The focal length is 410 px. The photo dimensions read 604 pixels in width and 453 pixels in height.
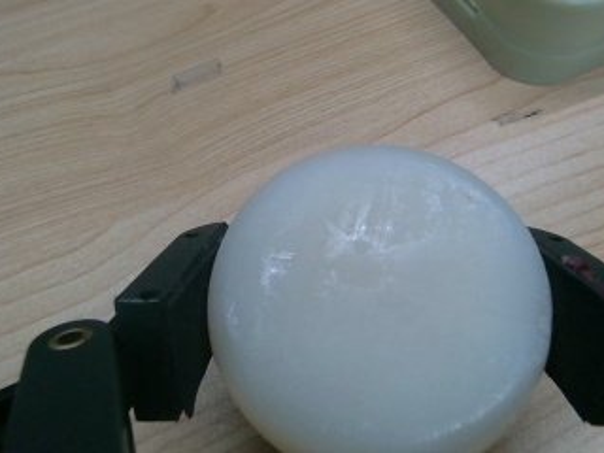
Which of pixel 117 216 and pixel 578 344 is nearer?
pixel 578 344

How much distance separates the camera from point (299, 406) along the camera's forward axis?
0.07m

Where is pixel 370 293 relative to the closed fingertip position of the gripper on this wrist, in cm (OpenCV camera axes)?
(-0.5, 0.5, -4.1)

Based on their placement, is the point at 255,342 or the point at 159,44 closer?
the point at 255,342

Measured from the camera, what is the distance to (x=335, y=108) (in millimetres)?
154

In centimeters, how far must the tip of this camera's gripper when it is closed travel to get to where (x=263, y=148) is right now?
5.9

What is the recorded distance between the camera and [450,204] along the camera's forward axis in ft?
0.25

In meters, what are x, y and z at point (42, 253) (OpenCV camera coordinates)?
(-0.084, 0.009, 0.137)

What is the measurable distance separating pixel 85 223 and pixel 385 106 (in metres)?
0.11

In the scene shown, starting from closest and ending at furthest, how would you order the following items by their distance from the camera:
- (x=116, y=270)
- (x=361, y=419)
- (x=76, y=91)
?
(x=361, y=419) < (x=116, y=270) < (x=76, y=91)

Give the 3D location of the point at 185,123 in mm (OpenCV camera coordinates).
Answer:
(-44, -39, 157)

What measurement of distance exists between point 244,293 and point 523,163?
11.2 cm

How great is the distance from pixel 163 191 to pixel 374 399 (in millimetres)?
106

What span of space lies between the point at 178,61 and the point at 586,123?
16.0cm

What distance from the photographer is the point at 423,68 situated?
16.0 cm

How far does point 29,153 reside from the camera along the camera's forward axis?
156 millimetres

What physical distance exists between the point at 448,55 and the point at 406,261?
0.12 meters

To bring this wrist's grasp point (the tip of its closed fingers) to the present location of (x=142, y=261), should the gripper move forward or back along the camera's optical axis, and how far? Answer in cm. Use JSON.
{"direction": "forward", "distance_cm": 2.1}

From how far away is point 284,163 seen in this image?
145 millimetres

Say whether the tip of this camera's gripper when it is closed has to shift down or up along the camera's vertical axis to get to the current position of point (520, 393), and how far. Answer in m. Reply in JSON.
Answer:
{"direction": "down", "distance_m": 0.021}

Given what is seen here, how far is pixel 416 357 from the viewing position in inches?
2.61

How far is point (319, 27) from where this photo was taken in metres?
0.17

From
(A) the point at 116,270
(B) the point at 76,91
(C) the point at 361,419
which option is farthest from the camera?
(B) the point at 76,91

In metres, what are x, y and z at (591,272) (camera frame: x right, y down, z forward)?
(0.053, 0.008, 0.072)

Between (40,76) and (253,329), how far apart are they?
164 millimetres

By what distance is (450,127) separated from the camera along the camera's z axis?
14.6 cm

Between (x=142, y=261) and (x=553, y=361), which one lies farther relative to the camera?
(x=142, y=261)
